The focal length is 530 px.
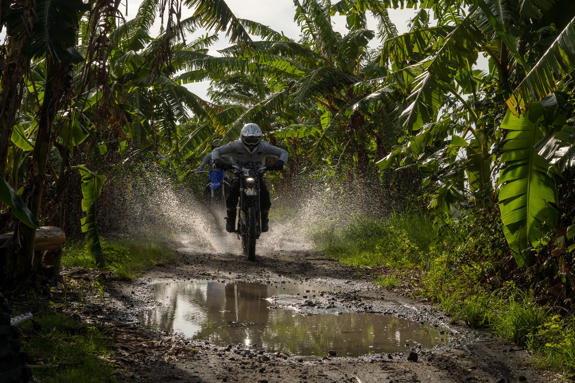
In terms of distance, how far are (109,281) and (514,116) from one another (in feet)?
16.4

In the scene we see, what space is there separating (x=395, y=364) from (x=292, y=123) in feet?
65.6

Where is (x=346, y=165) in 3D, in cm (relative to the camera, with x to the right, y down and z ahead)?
(170, -74, 1517)

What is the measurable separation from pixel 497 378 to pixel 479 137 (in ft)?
11.0

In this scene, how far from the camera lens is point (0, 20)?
3564mm

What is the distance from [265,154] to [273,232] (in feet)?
15.6

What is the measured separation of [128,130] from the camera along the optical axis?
11.4m

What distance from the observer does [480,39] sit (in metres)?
5.78

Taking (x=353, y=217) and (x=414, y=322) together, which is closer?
(x=414, y=322)

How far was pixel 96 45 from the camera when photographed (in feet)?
13.3

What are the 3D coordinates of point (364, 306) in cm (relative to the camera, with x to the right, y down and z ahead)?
(85, 127, 580)

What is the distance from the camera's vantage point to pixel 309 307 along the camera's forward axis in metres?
5.67

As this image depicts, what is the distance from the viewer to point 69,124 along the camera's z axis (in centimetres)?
491

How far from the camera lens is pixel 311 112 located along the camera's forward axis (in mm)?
19438

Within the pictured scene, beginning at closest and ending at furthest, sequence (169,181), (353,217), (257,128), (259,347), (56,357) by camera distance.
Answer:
(56,357) < (259,347) < (257,128) < (353,217) < (169,181)

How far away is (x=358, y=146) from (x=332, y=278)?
7956 mm

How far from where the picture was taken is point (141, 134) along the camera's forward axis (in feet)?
50.5

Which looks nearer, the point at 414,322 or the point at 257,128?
the point at 414,322

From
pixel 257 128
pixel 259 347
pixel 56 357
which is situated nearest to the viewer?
pixel 56 357

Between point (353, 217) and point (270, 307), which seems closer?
point (270, 307)

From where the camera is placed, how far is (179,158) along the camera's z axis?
20.4 meters

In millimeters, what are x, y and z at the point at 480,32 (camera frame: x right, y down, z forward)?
(2113, -1745, 5758)

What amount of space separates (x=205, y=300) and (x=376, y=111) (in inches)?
354
